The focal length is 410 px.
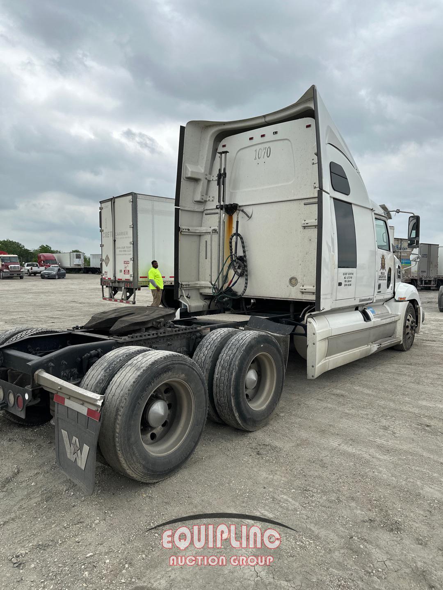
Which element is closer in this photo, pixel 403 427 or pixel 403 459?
pixel 403 459

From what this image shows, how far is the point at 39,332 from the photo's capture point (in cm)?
426

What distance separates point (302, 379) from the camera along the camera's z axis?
6129mm

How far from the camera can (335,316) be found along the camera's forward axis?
226 inches

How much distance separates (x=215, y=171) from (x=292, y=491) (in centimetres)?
473

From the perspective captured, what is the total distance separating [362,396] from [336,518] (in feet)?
9.23

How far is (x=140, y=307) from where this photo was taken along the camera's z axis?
16.4 feet

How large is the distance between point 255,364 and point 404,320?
4.63 meters

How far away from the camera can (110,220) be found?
1334 cm

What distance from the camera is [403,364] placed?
7.09 m

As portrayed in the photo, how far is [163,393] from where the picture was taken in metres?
3.42

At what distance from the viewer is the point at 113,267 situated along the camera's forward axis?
44.0ft

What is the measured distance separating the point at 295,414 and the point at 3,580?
10.5 feet

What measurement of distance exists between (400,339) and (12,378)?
6.47 meters

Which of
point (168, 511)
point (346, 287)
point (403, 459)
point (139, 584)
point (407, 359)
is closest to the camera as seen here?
point (139, 584)

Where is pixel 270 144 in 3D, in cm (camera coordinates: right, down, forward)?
(69, -211, 575)

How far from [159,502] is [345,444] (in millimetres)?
1882

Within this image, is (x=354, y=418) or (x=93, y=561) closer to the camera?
(x=93, y=561)

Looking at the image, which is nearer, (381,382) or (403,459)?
(403,459)

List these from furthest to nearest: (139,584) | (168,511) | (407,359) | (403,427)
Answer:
(407,359)
(403,427)
(168,511)
(139,584)

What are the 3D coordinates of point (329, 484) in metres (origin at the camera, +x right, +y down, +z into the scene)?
(0.83, 1.46, 3.16)

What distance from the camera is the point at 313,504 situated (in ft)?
9.46

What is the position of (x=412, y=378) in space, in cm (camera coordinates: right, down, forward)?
(287, 127, 620)
